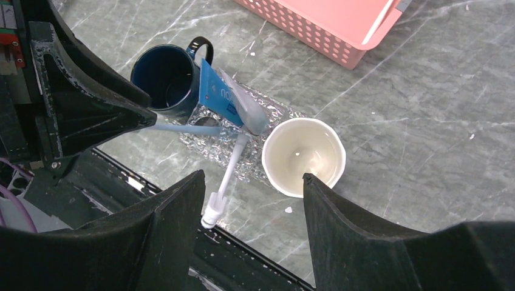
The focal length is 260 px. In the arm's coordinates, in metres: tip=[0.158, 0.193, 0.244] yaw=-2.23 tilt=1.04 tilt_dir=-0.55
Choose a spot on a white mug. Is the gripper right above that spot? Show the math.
White mug: at (303, 148)
Where the gripper would land: (280, 181)
Gap right in the image ≈ 0.022 m
Gap up in the image ≈ 0.041 m
Image right, in the arm's axes = (cos(yaw), sin(yaw)) = (cos(-2.23), sin(-2.23)) = (-0.612, -0.790)
Image up, in the arm's axes = (-sin(yaw), cos(yaw)) = (0.790, -0.612)
Move = gap right * image right + gap up * image up = 0.022 * (-0.612, -0.790) + 0.041 * (0.790, -0.612) = (0.019, -0.042) m
Goal = tip + move = (0.158, 0.193) + (0.019, -0.042) = (0.177, 0.151) m
Length of the move = sqrt(0.019^2 + (-0.042)^2) = 0.046 m
Lined up (within 0.02 m)? 0.046 >= 0.02, so no
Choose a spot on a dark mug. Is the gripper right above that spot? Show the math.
Dark mug: at (165, 75)
Where the gripper would land: (280, 181)
Gap right in the image ≈ -0.180 m
Gap up in the image ≈ 0.162 m
Image right, in the arm's axes = (cos(yaw), sin(yaw)) = (cos(-2.23), sin(-2.23)) = (-0.612, -0.790)
Image up, in the arm's axes = (-sin(yaw), cos(yaw)) = (0.790, -0.612)
Move = gap right * image right + gap up * image up = -0.180 * (-0.612, -0.790) + 0.162 * (0.790, -0.612) = (0.238, 0.043) m
Goal = tip + move = (0.158, 0.193) + (0.238, 0.043) = (0.396, 0.236) m
Length of the move = sqrt(0.238^2 + 0.043^2) = 0.242 m
Lined up (within 0.02 m)? 0.242 >= 0.02, so no
